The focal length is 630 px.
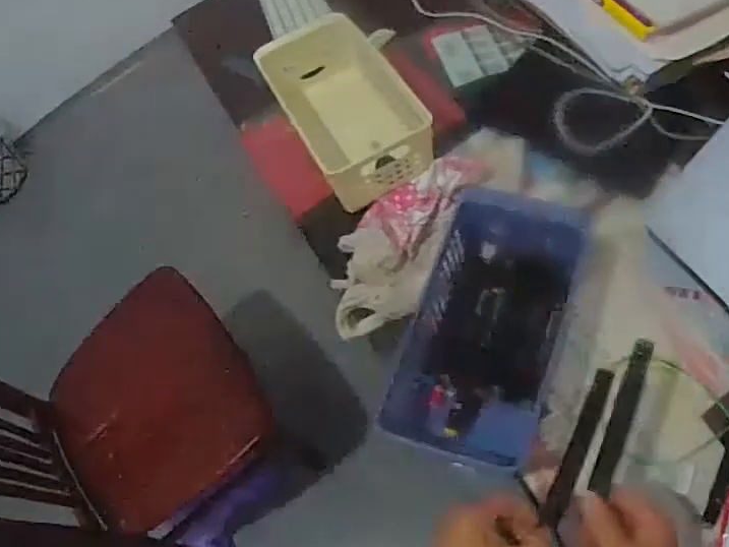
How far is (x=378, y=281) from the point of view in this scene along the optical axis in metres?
0.641

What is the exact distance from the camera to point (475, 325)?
1.960ft

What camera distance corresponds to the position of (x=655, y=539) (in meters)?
0.371

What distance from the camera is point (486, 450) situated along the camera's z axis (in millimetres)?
540

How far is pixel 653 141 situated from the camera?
2.196 ft

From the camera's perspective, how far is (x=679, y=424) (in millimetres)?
532

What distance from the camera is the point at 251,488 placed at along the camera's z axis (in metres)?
1.294

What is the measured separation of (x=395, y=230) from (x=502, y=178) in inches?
5.26

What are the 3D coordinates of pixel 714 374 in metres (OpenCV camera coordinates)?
(0.342, 0.092, 0.541)

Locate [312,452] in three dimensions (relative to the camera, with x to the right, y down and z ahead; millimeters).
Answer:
(-136, 436, 1512)

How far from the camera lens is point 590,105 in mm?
708

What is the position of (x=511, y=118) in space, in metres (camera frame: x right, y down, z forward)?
(0.181, -0.202, 0.775)

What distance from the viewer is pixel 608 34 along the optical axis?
707 millimetres
